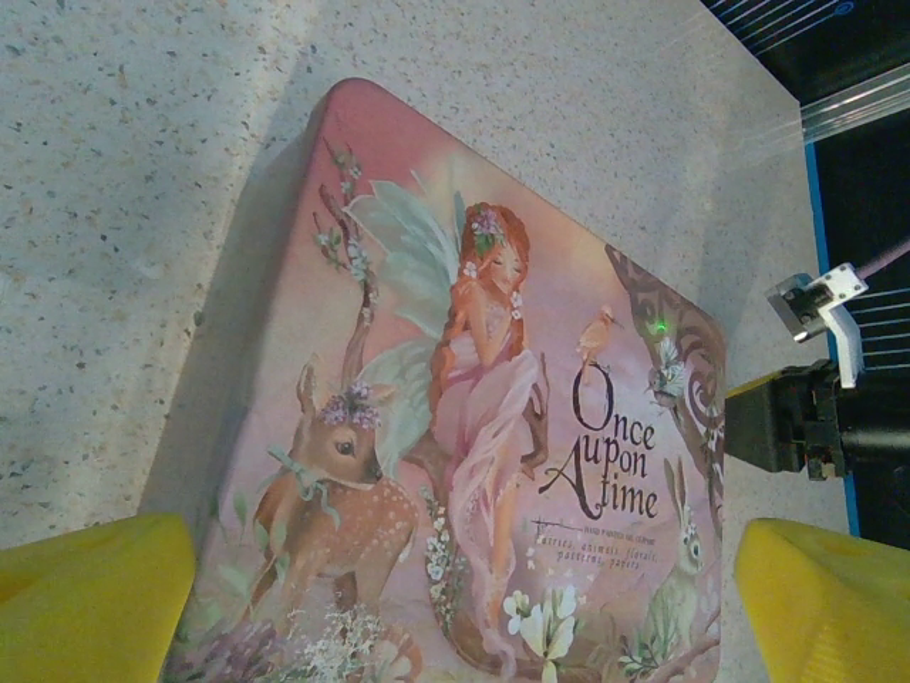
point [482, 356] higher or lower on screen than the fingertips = higher
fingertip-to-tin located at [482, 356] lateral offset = right by 0.6 centimetres
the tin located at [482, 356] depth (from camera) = 18.4 centimetres
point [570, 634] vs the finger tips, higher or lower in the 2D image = lower
